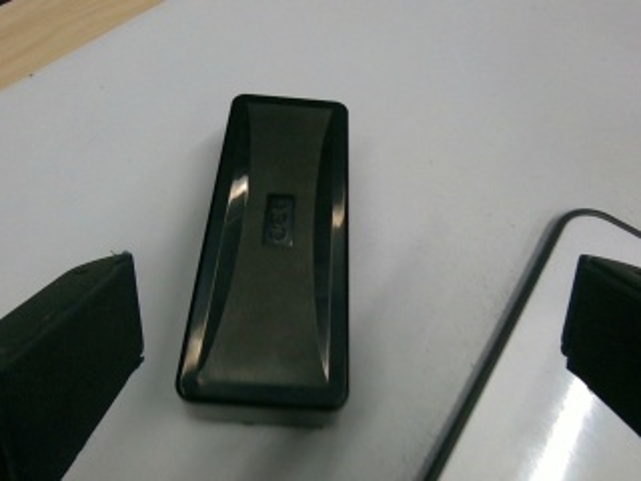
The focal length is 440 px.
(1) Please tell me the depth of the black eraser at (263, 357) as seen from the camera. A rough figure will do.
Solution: 13 cm
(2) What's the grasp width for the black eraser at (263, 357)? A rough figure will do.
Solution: 5 cm
